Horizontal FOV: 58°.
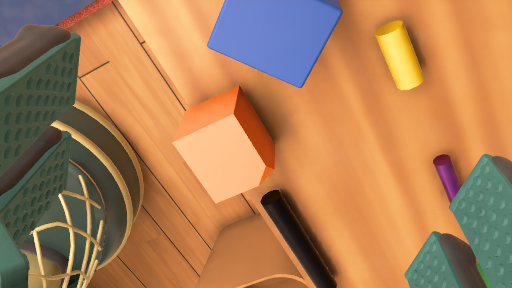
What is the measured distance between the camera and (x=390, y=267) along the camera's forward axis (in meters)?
0.44

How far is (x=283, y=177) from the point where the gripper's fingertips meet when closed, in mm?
261

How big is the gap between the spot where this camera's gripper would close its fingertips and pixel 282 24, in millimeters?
134

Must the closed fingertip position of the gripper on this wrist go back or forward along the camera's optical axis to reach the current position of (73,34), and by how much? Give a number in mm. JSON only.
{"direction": "back", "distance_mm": 20}

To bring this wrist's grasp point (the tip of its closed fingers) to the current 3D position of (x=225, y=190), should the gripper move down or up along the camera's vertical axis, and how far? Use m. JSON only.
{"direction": "down", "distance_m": 0.027}

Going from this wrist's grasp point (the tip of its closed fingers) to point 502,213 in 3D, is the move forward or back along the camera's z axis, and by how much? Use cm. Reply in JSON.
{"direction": "back", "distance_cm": 2.1}

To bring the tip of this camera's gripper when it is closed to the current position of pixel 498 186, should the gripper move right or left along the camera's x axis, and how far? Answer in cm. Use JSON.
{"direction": "right", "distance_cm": 6.0}

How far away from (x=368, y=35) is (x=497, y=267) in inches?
9.63

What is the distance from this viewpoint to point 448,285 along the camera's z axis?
127 mm

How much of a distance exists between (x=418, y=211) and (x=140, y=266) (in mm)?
1318

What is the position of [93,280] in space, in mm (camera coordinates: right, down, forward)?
(-566, 476, 1603)

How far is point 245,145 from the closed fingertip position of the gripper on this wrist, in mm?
187

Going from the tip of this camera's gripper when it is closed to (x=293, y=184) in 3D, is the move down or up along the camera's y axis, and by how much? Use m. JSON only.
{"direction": "down", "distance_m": 0.027}

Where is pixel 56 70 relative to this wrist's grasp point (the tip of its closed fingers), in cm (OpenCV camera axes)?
(-4.9, -2.5, -2.9)

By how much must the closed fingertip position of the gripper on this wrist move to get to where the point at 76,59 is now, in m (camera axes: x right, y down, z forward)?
(-0.049, -0.029, -0.018)

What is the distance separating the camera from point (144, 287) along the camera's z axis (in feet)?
5.28

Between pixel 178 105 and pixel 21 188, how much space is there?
3.771ft

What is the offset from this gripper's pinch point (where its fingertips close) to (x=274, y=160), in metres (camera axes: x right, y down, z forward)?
(0.012, 0.005, 0.222)

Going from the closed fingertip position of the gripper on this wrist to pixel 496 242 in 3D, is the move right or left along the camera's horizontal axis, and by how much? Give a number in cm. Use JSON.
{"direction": "right", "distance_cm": 5.7}

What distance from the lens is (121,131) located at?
1.29 metres
